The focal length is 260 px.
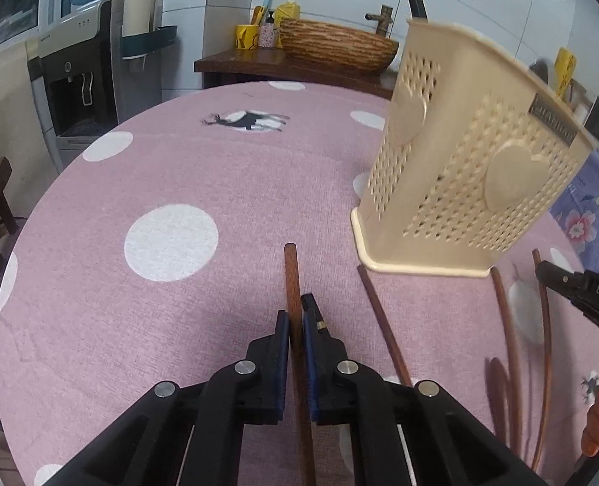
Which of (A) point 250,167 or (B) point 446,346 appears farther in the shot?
(A) point 250,167

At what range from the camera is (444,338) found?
14.5 cm

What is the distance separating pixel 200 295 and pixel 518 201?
204 millimetres

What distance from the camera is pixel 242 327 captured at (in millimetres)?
134

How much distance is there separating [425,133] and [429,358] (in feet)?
0.42

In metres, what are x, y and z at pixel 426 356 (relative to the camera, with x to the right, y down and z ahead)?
(0.078, 0.069, 0.136)

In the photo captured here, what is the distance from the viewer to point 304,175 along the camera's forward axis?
0.23m

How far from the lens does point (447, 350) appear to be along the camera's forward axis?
140 mm

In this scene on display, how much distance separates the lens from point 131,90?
54.4 centimetres

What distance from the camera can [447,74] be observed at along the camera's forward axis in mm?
77

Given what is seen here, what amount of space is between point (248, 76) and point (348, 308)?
73.0 centimetres

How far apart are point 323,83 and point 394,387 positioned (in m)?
0.71

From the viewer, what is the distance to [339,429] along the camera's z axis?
10.4cm

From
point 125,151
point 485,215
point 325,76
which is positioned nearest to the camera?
point 485,215

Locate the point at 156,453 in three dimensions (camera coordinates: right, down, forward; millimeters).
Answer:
(-33, 48, 37)

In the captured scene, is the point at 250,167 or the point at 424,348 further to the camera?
the point at 250,167

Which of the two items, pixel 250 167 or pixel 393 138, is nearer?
pixel 393 138

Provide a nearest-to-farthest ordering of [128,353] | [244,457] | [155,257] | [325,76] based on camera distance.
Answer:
[244,457]
[128,353]
[155,257]
[325,76]

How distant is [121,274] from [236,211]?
95mm

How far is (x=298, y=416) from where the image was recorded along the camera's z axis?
0.346ft

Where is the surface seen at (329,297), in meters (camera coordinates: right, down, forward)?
(0.018, 0.033, 0.154)

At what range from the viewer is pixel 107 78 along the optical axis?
432 millimetres

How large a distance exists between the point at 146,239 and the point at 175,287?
1.88 inches
